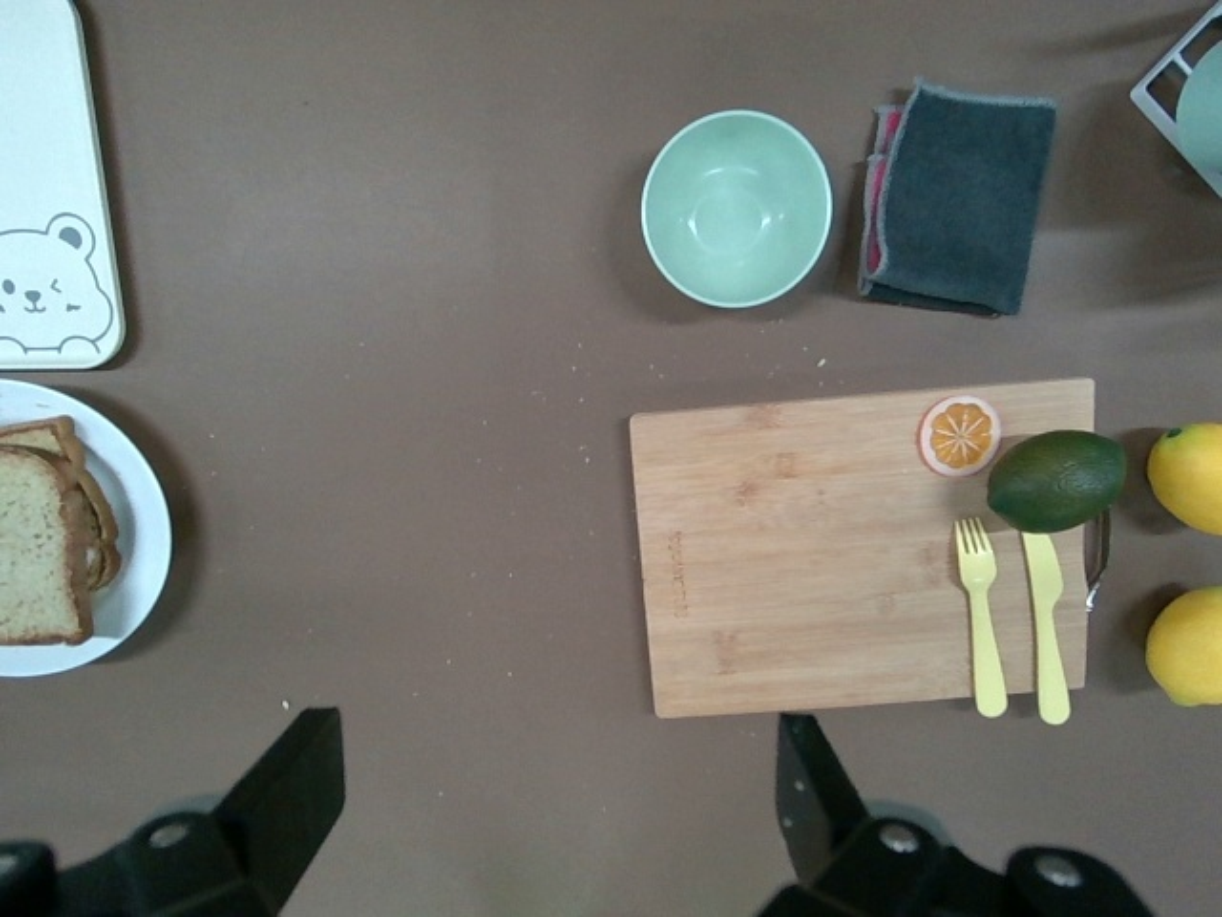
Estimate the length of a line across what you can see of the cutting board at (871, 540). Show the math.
Real size ≈ 23.7 cm
Edge pixels: (860, 395), (885, 702)
Size in pixels = √((885 - 860)² + (702 - 395)²) = 308 px
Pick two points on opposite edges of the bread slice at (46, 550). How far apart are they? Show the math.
Real size ≈ 13.5 cm
Edge pixels: (46, 455), (46, 642)
Size in pixels = 642 - 455 = 187 px
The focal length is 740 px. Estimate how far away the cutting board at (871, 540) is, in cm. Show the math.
Distance from the camera = focal length × real size / size in pixels = 740 × 23.7 / 308 = 56.9 cm
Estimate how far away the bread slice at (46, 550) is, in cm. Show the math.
Distance from the camera = focal length × real size / size in pixels = 740 × 13.5 / 187 = 53.4 cm
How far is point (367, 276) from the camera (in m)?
0.54
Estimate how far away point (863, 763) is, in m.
0.59
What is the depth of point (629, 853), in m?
0.62
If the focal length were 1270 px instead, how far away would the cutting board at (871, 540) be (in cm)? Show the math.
Distance from the camera = focal length × real size / size in pixels = 1270 × 23.7 / 308 = 97.7 cm
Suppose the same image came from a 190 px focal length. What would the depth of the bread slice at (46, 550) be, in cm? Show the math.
Distance from the camera = focal length × real size / size in pixels = 190 × 13.5 / 187 = 13.7 cm
